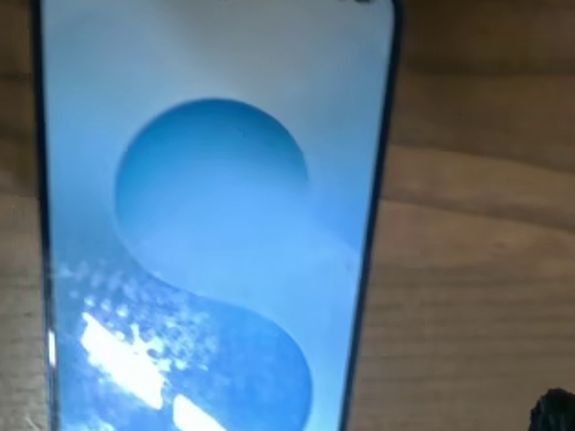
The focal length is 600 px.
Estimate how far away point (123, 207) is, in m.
0.129
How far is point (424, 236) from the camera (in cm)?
15.2
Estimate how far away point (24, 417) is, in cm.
15.3
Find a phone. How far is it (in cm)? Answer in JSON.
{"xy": [214, 63], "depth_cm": 12.2}
